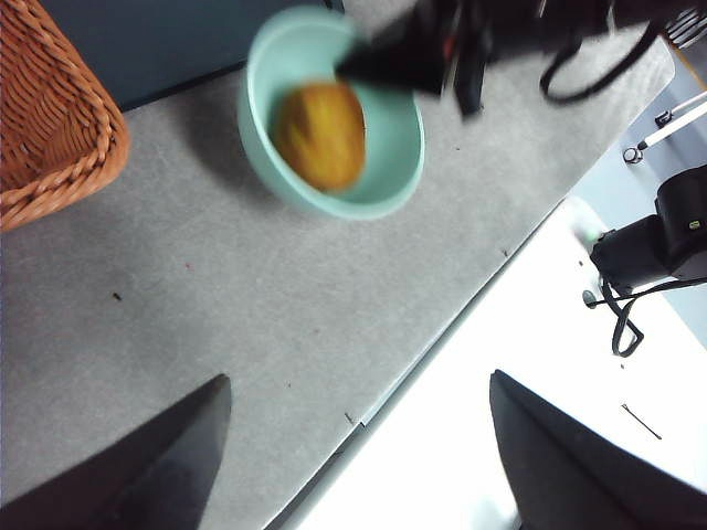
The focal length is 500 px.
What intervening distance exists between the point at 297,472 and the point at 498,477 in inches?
6.29

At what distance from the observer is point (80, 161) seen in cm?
23.9

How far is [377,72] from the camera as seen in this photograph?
339mm

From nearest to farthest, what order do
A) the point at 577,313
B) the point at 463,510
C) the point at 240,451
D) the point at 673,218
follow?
the point at 240,451
the point at 463,510
the point at 673,218
the point at 577,313

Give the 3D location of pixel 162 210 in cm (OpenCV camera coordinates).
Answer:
(-12.4, -3.5, 31.5)

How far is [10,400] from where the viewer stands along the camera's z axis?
9.68 inches

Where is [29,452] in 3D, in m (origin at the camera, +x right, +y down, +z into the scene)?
(-0.161, 0.090, 0.243)

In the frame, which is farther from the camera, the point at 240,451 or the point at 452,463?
the point at 452,463

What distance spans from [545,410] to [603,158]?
589 mm

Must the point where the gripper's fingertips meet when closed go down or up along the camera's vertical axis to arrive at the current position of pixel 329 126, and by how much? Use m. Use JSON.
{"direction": "up", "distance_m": 0.118}

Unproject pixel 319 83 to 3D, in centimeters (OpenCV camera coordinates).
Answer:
(-2.8, -12.0, 33.1)

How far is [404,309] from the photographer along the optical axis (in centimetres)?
38.3

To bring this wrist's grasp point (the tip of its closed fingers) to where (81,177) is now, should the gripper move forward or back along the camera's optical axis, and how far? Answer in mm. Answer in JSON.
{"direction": "forward", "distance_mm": 112}

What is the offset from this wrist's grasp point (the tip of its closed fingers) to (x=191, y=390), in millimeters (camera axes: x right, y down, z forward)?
(-99, 42, 166)

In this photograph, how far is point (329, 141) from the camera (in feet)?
1.047

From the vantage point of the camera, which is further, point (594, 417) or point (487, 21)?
point (594, 417)

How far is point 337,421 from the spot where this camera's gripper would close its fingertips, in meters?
0.216

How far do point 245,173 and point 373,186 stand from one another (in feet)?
0.299

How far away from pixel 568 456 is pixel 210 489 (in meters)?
0.074

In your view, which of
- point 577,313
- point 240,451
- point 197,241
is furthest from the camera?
point 577,313

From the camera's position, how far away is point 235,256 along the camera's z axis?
12.94 inches

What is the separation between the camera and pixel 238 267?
32.7 cm

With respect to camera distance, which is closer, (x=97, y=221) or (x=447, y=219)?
(x=97, y=221)

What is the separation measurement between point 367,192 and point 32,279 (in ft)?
0.678

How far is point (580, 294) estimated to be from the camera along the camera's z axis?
0.491 m

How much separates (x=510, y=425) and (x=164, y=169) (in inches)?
11.27

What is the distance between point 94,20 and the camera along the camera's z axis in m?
0.328
